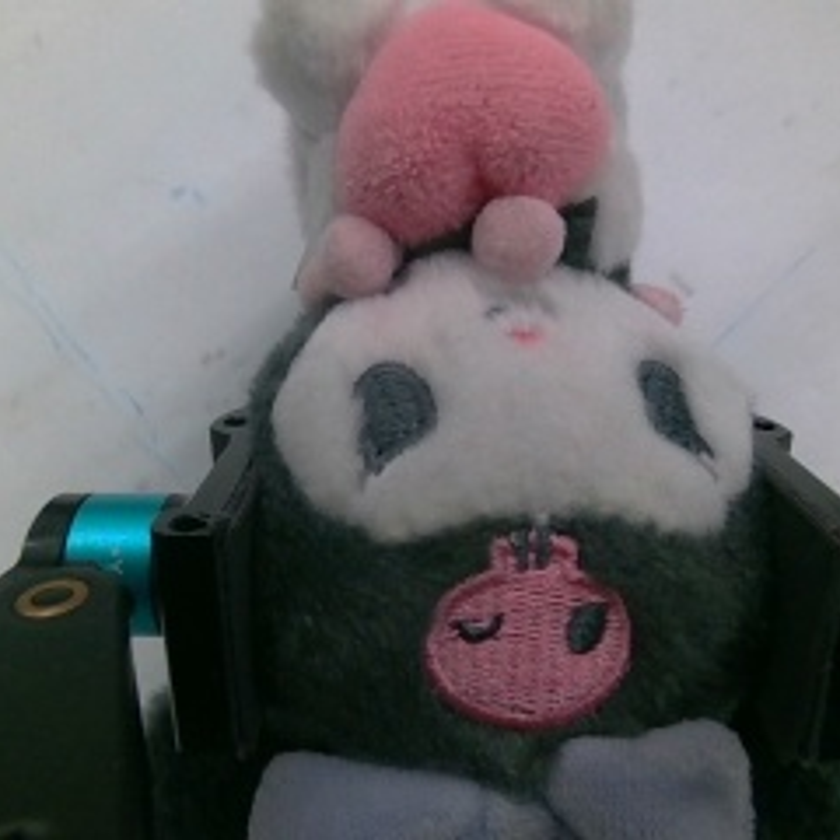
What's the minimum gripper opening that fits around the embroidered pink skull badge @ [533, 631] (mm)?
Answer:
roughly 14 millimetres
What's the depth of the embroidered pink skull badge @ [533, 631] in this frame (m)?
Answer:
Around 0.059 metres.
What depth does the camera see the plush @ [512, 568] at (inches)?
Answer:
About 2.3 inches.
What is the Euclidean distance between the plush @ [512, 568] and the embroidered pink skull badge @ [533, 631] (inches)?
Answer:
0.2 inches or so.
